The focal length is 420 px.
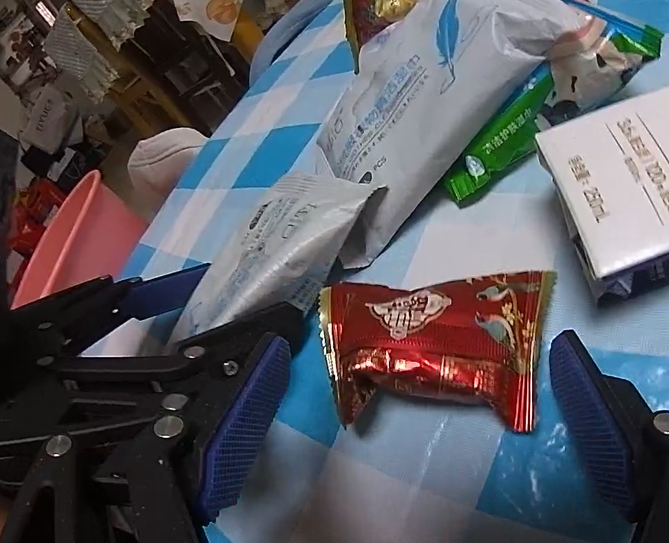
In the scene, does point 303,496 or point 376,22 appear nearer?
point 303,496

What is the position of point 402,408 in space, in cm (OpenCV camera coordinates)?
(2.1, 4.5, 13.4)

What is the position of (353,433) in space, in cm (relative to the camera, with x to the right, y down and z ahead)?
(0.5, 5.6, 13.9)

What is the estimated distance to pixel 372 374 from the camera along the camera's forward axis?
118 mm

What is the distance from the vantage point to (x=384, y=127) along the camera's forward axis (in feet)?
0.57

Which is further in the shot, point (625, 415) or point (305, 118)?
point (305, 118)

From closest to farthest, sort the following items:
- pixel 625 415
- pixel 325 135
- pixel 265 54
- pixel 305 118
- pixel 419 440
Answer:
pixel 625 415
pixel 419 440
pixel 325 135
pixel 305 118
pixel 265 54

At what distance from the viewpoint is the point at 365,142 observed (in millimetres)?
182

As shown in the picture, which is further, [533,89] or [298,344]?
[298,344]

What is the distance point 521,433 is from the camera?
0.11 metres

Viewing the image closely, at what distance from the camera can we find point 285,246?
0.16m

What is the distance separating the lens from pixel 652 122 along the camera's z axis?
9.2 cm

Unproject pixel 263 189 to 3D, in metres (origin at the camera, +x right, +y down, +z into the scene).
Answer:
(-0.045, -0.050, 0.259)

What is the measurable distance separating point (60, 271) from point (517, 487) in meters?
0.34

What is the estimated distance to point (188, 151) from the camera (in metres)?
0.40

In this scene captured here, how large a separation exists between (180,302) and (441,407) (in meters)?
0.15

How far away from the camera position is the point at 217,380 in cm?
12.8

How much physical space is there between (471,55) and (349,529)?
172 mm

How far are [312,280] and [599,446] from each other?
116 mm

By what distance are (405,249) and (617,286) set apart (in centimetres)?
8.8

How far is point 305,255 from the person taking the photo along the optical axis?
0.16m

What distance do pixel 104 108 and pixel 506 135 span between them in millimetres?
3757

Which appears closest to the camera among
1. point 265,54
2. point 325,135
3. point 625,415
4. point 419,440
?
point 625,415
